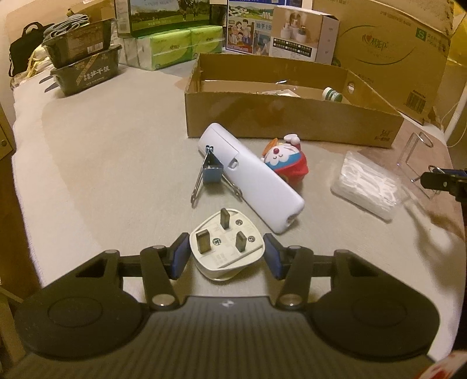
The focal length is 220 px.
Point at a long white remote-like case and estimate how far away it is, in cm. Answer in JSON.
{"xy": [251, 178], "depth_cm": 20.4}
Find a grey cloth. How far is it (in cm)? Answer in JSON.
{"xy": [102, 175], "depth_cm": 22.9}
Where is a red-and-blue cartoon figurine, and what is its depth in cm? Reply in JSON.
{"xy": [287, 159], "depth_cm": 19.8}
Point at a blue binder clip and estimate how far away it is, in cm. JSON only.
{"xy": [212, 173], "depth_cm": 20.3}
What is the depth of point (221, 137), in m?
0.233
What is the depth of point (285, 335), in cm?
4.5
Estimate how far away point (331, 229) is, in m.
0.192
